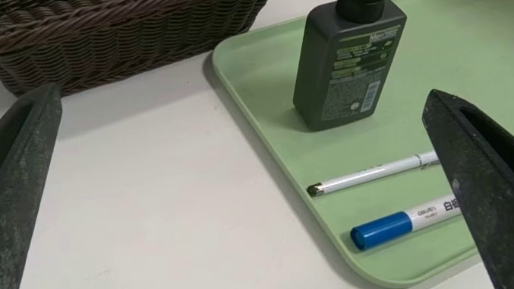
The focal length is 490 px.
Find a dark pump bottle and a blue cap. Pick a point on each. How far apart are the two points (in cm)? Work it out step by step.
Dark pump bottle: pixel (354, 25), depth ≈ 32.8 cm
Blue cap: pixel (385, 229), depth ≈ 32.0 cm
Difference across the image ≈ 13.6 cm
Depth difference = 32.8 − 32.0 = 0.8 cm
Distance = √(difference across the image² + depth difference²) = √(13.6² + 0.8²) = 13.6 cm
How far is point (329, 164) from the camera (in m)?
0.375
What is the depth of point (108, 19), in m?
0.355
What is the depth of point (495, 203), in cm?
9.3
